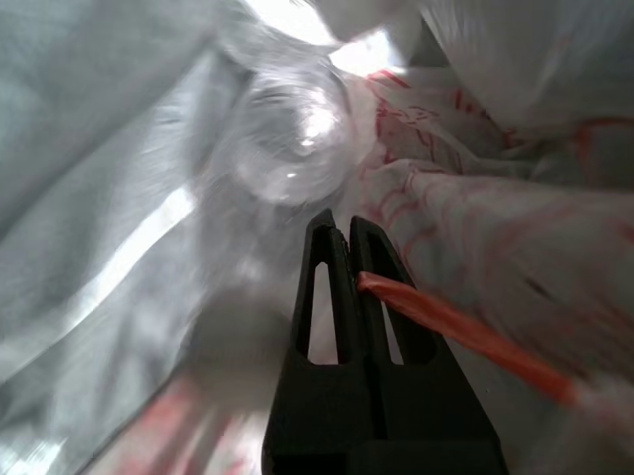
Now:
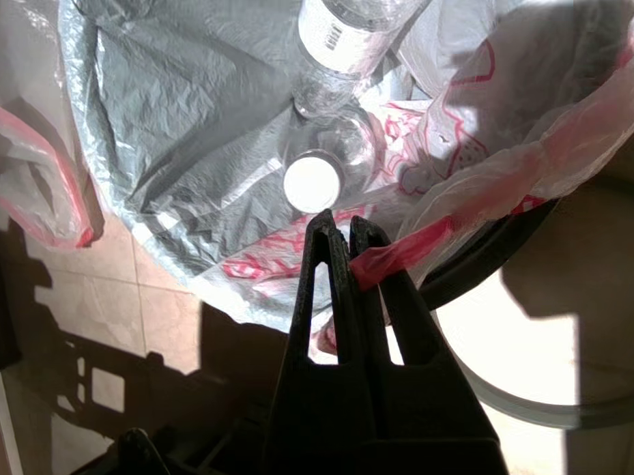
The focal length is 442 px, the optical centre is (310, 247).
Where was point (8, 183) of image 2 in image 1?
out of view
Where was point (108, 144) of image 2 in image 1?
out of view
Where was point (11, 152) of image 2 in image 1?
out of view
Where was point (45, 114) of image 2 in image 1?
out of view
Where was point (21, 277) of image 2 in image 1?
out of view
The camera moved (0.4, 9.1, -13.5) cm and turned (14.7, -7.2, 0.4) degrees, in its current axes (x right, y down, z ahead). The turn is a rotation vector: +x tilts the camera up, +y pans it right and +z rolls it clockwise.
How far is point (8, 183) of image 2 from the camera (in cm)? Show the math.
In image 1: out of view, so can't triangulate
Depth ≈ 63.0 cm
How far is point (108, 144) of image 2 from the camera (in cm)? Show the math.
In image 1: out of view, so can't triangulate
Depth ≈ 24.4 cm
